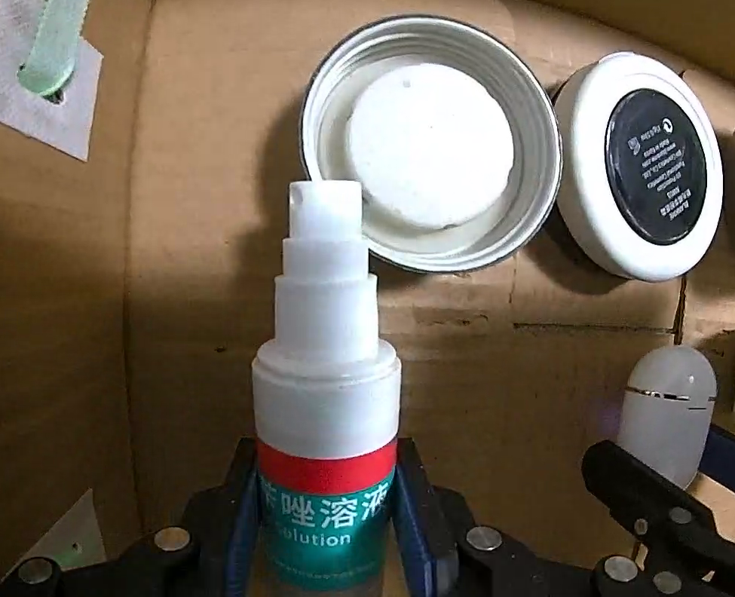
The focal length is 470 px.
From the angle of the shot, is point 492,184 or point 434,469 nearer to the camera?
point 492,184

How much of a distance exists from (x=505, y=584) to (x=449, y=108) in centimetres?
9.7

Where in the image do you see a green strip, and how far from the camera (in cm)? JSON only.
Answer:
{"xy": [47, 43], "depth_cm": 7.1}

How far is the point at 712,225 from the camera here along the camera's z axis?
12.0cm

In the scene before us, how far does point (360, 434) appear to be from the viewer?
84 millimetres

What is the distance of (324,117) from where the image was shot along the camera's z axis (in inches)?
3.83

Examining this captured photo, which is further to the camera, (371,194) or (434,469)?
(434,469)

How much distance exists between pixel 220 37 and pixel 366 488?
125 mm

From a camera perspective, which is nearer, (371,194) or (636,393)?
(371,194)

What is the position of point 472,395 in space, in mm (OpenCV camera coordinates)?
(32, 28, 134)

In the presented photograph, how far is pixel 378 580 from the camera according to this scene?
9.5 cm

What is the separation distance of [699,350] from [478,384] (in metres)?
0.099

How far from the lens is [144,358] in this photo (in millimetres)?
119

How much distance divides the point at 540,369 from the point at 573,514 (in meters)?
0.059

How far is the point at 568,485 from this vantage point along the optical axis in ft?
0.467

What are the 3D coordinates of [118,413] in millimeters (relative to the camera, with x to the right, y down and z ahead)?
(-69, 32, 114)

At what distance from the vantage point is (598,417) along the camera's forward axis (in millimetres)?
142

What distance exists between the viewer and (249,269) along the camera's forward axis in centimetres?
12.1
